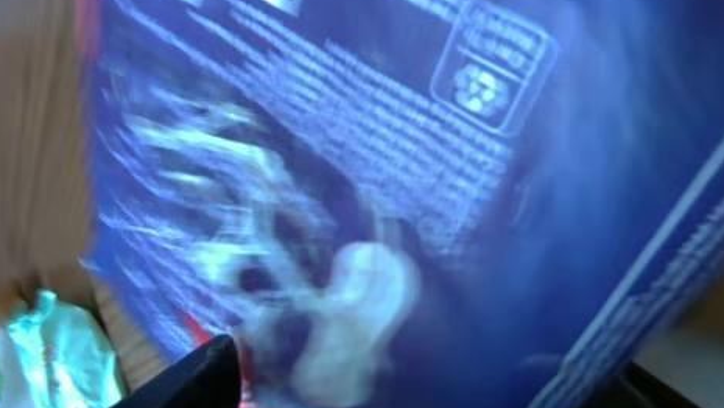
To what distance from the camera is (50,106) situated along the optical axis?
10.90 inches

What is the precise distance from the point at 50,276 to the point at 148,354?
12.0 cm

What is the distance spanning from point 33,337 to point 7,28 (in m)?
0.17

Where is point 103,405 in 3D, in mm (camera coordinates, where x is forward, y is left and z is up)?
(306, 147, -115)

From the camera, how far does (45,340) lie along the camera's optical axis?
11.52 inches

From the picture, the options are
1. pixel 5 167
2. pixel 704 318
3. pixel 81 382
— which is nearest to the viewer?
pixel 704 318

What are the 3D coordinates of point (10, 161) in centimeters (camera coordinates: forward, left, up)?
(34.2, 22.6, 2.8)

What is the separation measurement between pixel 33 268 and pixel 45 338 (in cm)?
9.7

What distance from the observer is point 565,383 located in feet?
0.28

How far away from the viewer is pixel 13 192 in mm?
353

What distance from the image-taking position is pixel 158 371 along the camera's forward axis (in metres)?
0.27

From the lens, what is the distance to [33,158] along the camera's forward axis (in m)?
0.31

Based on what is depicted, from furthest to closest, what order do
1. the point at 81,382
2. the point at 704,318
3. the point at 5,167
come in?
the point at 5,167
the point at 81,382
the point at 704,318

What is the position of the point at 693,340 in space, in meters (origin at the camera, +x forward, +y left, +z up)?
(0.097, -0.067, -0.028)

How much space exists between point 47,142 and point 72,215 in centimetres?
4.3

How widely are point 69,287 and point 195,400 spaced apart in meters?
0.30

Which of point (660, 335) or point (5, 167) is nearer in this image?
point (660, 335)

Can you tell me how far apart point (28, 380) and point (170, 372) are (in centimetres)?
31.2

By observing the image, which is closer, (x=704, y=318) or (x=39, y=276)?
(x=704, y=318)

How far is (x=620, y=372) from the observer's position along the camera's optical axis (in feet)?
0.25

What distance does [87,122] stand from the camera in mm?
252

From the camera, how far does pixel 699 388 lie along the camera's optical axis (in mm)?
99
